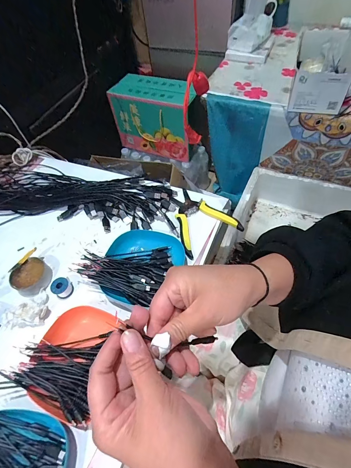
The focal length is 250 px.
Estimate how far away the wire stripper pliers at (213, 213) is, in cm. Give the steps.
Edges: (183, 189), (243, 231)
True span across the line of sight ≈ 14.7 cm
Apparent span = √((243 - 183)² + (231 - 189)²) = 73 px
Distance = focal length × true span / apparent span = 250 × 14.7 / 73 = 50.3 cm
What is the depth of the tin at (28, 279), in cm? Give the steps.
Edges: (13, 288), (47, 264)
True span across the line of sight ≈ 7.6 cm
Apparent span = √((47 - 13)² + (288 - 264)²) = 42 px
Distance = focal length × true span / apparent span = 250 × 7.6 / 42 = 45.2 cm
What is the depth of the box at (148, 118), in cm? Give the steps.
Edges: (148, 76), (148, 154)
True span across the line of sight ≈ 31.4 cm
Apparent span = 154 - 76 = 78 px
Distance = focal length × true span / apparent span = 250 × 31.4 / 78 = 100.6 cm
